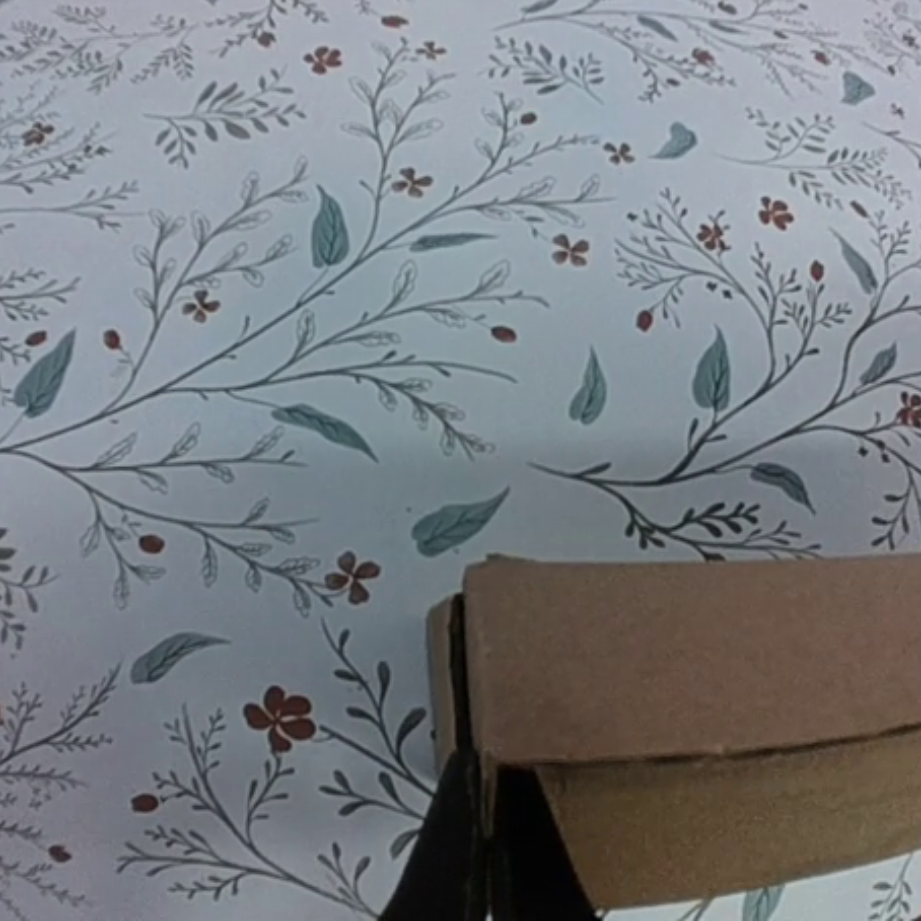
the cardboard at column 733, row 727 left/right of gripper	right
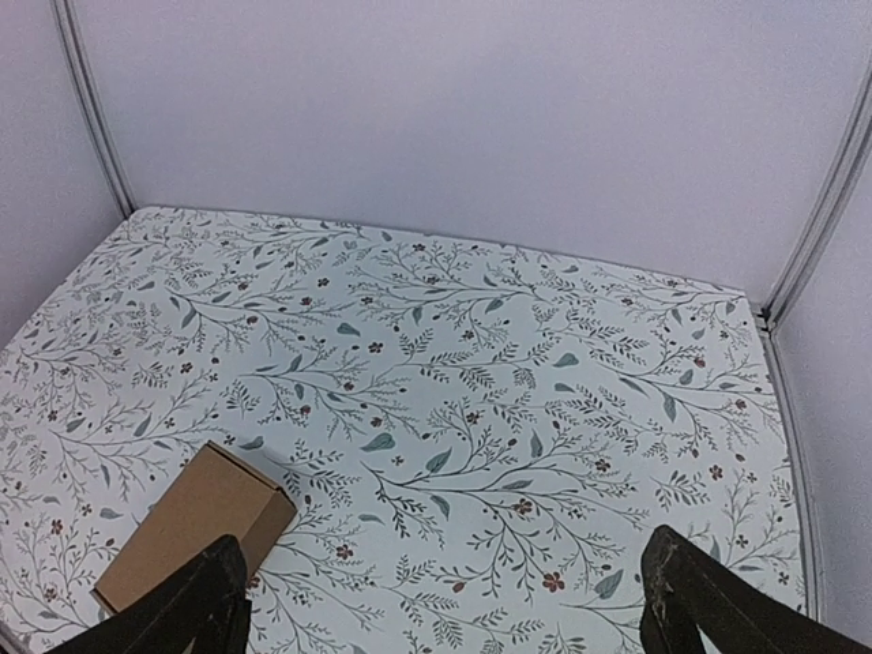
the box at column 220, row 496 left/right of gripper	left
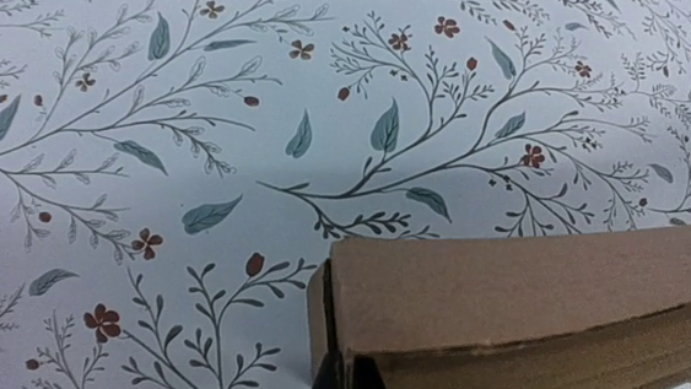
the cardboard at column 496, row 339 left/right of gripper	right
